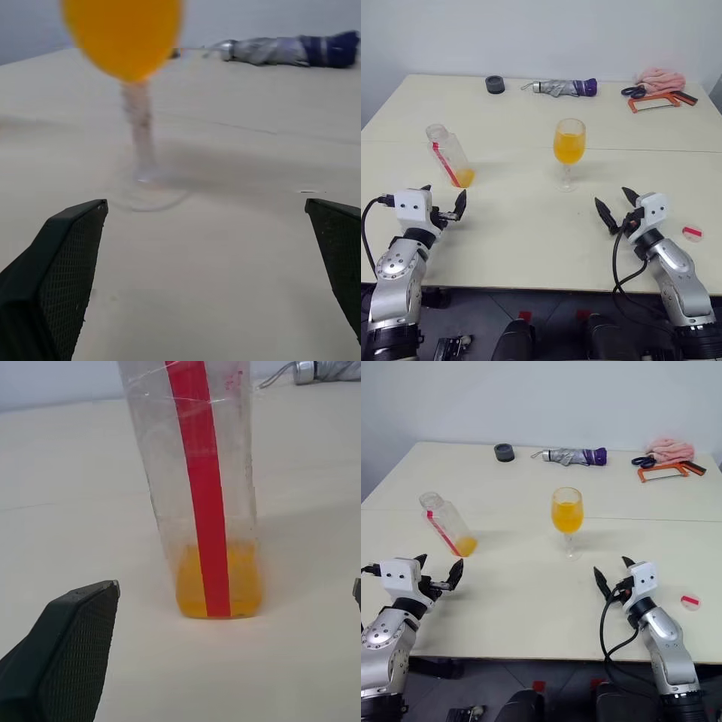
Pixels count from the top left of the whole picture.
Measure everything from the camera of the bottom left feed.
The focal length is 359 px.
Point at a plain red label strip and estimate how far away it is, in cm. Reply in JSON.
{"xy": [201, 496], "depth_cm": 14.3}
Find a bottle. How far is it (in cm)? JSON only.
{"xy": [201, 478], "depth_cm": 13.9}
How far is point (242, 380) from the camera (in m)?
0.121
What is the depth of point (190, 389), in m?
0.123
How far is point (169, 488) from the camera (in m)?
0.144
